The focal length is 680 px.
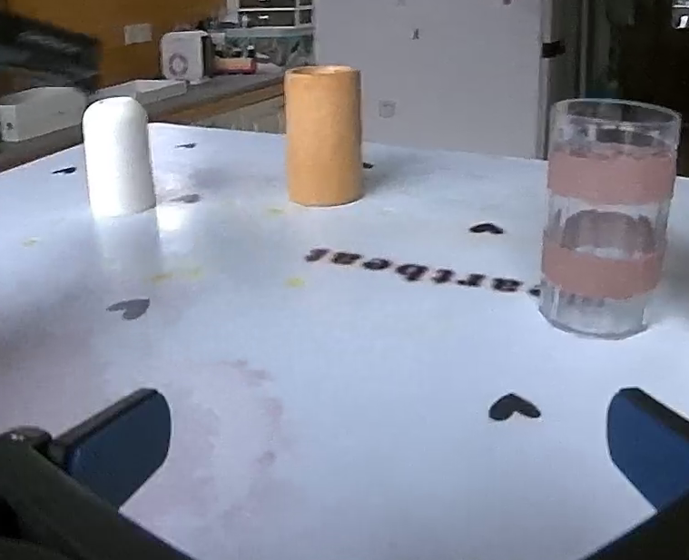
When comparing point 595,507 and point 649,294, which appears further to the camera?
point 649,294

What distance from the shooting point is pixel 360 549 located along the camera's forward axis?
235 millimetres

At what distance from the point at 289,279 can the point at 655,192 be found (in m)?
0.240

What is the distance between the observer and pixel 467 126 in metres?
2.923

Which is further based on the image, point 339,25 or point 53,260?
point 339,25

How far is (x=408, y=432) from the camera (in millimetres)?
299

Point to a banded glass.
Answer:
[607, 220]

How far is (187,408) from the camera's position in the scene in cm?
31.8

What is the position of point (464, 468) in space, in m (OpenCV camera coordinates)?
(0.049, 0.080, 0.273)

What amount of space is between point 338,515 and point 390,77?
9.646 feet

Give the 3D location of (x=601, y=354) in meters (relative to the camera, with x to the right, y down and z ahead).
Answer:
(0.138, 0.042, 0.347)

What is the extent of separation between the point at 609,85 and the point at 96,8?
10.274 feet

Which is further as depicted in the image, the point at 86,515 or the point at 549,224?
the point at 549,224

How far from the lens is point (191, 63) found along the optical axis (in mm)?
2702

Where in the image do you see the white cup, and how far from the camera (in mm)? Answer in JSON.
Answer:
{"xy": [119, 156], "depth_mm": 562}

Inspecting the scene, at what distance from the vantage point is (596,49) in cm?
381.5

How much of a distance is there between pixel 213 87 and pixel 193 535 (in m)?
2.542

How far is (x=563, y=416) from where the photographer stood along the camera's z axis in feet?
0.985

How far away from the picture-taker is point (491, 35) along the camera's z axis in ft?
8.916
